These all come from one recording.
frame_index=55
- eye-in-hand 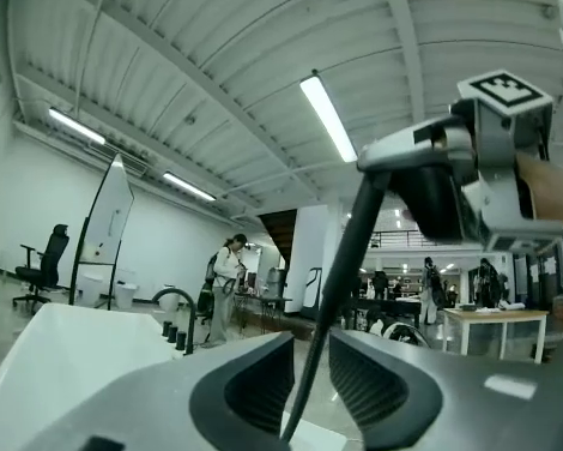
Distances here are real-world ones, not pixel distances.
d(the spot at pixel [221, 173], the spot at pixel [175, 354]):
354 centimetres
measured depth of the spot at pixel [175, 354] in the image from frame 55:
67 centimetres
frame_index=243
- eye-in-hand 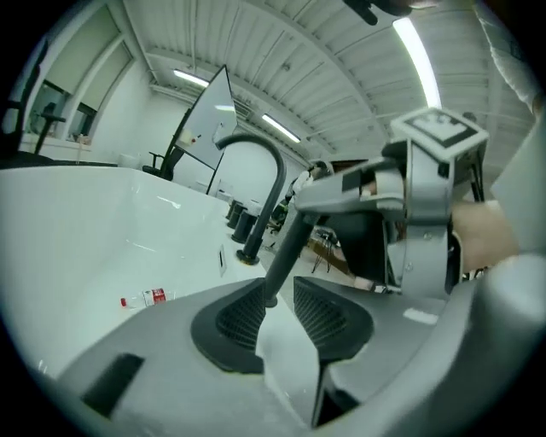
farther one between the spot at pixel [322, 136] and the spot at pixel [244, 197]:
the spot at pixel [244, 197]
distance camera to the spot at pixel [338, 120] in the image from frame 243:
232 centimetres
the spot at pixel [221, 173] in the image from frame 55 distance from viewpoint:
371 centimetres
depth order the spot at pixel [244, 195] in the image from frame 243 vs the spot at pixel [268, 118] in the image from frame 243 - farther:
the spot at pixel [244, 195] in the image from frame 243
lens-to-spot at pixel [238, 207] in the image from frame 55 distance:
509 centimetres
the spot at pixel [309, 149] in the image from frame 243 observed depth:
406 centimetres
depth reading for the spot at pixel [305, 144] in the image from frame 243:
380 centimetres
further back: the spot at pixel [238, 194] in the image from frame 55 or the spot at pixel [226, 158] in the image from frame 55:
the spot at pixel [238, 194] in the image from frame 55
